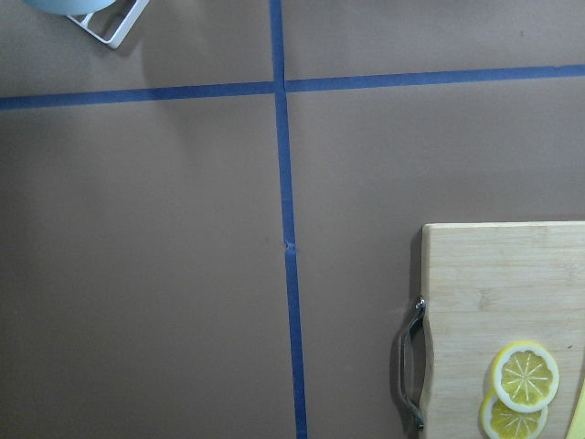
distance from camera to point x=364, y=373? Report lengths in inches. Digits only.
14.8
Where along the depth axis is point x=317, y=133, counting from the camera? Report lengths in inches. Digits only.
14.0
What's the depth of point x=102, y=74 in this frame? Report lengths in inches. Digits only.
13.7
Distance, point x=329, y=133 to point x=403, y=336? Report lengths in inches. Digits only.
7.3
